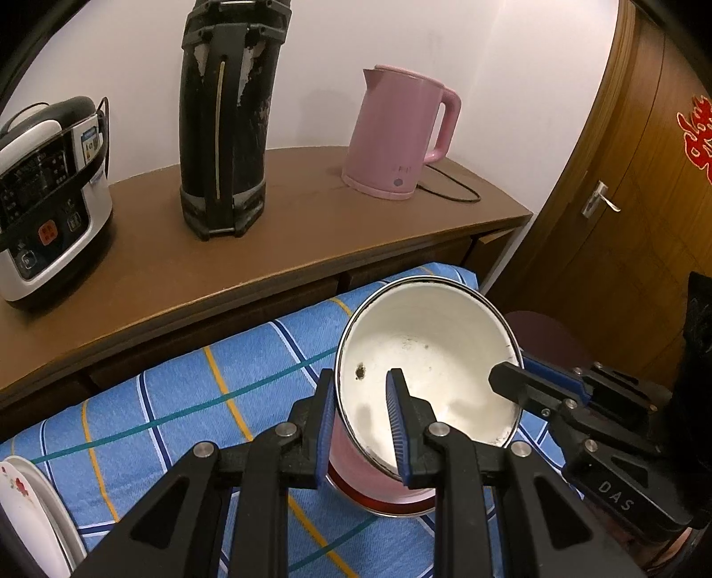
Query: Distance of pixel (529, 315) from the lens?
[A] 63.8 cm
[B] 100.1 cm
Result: A
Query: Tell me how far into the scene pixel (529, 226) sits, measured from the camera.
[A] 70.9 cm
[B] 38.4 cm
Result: A
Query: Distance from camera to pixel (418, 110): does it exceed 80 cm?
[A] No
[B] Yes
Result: A
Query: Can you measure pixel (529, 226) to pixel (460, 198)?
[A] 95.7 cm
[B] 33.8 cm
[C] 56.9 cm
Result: B
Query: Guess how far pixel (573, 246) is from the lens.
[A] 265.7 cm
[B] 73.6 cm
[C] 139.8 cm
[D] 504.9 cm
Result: B
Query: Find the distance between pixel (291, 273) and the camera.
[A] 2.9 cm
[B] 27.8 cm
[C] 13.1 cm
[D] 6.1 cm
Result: B
